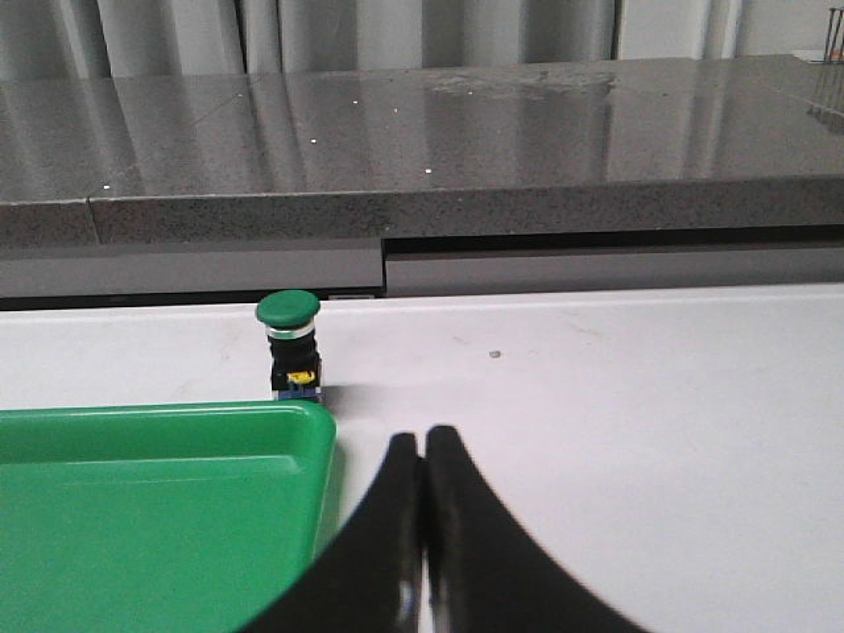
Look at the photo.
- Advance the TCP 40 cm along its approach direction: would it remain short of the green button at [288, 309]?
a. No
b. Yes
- a
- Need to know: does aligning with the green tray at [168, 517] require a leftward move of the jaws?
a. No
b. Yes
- b
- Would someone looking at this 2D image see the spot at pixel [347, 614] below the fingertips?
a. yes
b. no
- a
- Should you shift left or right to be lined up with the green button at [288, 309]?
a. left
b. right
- a
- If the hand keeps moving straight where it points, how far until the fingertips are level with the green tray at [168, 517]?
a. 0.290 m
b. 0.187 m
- b
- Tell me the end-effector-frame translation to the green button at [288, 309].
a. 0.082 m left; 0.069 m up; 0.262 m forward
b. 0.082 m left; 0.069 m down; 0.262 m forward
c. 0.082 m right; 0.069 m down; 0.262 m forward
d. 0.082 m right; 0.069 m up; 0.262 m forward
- b
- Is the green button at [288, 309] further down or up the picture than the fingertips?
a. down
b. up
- b
